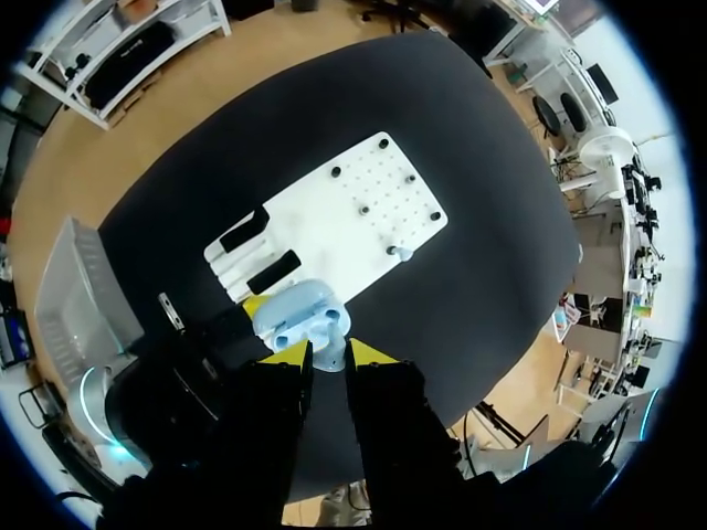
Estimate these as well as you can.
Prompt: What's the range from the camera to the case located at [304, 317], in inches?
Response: The case located at [304, 317] sits about 4.9in away.

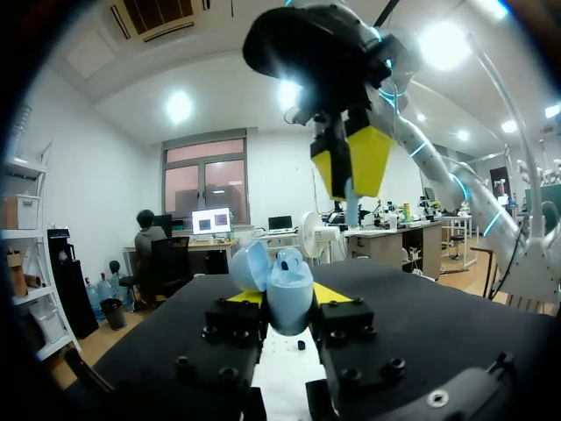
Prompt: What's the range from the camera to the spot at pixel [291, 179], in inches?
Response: The spot at pixel [291, 179] sits about 111.8in away.

